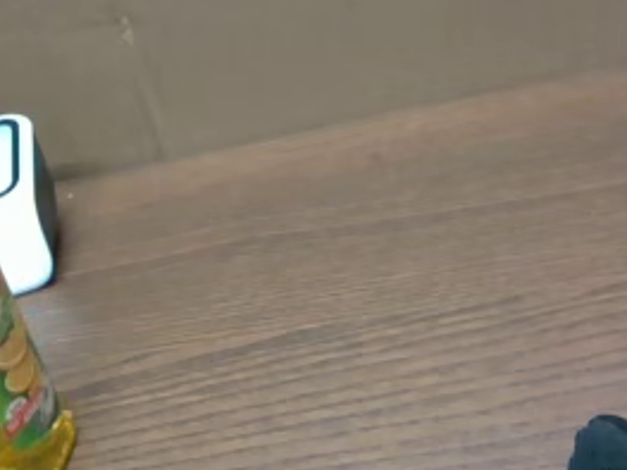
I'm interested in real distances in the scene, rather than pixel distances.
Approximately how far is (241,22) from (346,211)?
18.2cm

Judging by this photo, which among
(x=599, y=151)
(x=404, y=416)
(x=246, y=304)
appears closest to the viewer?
(x=404, y=416)

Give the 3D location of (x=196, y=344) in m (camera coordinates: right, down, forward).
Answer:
(-0.065, 0.059, 0.424)

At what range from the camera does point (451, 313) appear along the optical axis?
0.405m

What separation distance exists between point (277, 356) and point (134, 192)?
0.258 m

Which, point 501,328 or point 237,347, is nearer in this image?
point 501,328

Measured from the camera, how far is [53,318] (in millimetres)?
472

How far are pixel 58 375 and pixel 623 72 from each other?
45.5 cm

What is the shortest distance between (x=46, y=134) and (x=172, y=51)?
137 mm

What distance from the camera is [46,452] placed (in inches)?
13.71

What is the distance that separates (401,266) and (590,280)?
96 mm

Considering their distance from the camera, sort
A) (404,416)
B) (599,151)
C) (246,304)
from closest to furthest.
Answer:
(404,416) < (246,304) < (599,151)

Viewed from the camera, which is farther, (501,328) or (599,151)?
(599,151)

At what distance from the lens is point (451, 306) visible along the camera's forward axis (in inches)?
16.07

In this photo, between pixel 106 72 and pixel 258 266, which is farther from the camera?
pixel 106 72

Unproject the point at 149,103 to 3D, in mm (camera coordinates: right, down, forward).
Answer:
(-136, -108, 620)

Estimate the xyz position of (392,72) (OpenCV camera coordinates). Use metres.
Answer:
(0.060, -0.127, 0.609)

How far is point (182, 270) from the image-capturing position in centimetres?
49.2

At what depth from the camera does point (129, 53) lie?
597 millimetres

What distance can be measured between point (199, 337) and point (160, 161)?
259 millimetres

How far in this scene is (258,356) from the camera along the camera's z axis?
1.324 feet

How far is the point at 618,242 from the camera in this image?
0.428m

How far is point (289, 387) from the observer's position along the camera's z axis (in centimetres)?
38.1
